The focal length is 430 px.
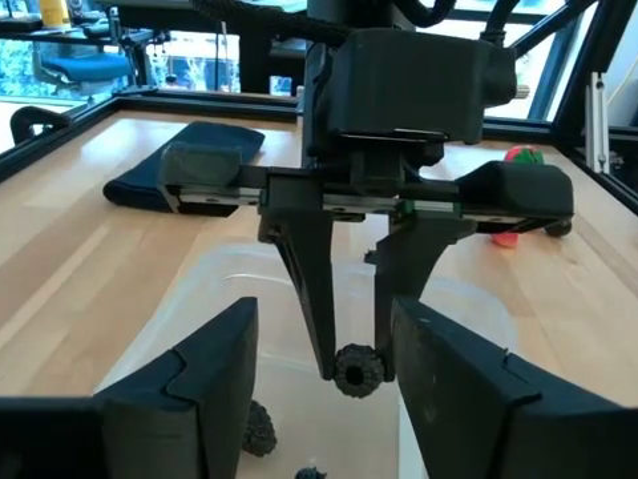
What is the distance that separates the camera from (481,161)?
65.4cm

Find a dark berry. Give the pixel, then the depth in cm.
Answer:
(259, 429), 21.8 cm

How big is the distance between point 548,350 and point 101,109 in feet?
2.236

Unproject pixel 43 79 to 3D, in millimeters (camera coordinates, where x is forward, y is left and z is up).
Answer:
(2512, 1694, 984)

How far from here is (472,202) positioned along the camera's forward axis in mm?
211

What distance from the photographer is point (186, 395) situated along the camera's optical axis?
0.059 m

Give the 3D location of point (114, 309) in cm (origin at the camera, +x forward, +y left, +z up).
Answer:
(30.4, 15.0, -5.1)

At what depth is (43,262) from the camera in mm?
342

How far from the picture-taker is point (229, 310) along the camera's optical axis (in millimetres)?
96

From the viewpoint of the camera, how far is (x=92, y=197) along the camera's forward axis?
44.5cm

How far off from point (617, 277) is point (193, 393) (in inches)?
18.13

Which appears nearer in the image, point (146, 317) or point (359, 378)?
point (359, 378)

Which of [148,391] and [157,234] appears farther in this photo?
[157,234]

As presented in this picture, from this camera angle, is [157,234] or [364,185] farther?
[157,234]

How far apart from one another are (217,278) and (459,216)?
137 mm

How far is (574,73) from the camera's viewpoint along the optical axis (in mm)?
701

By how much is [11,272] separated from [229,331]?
33.6 centimetres

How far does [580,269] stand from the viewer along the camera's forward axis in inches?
16.53
